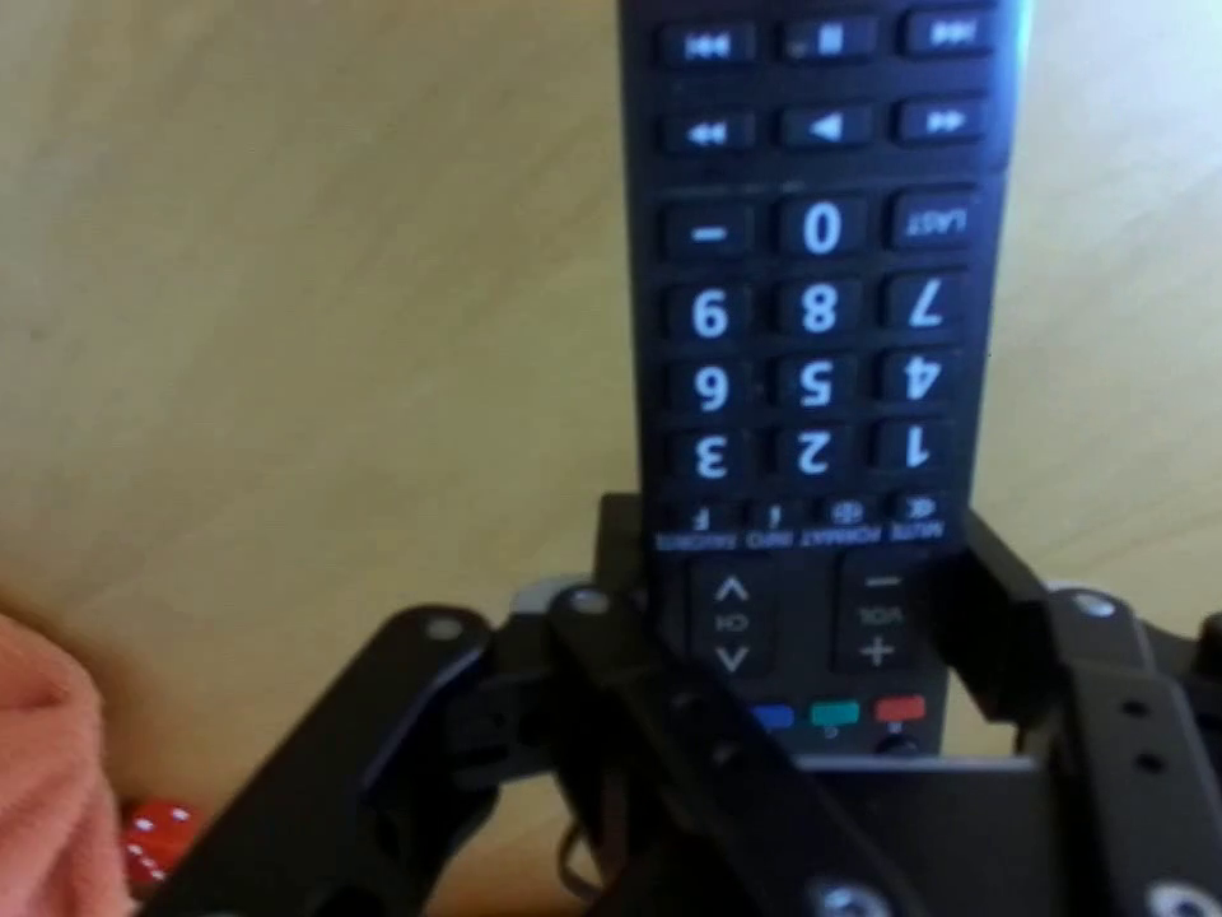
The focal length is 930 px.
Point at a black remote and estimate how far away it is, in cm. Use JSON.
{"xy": [819, 110], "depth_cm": 11.9}
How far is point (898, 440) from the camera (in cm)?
13.3
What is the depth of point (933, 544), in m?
0.140
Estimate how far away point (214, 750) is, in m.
0.263
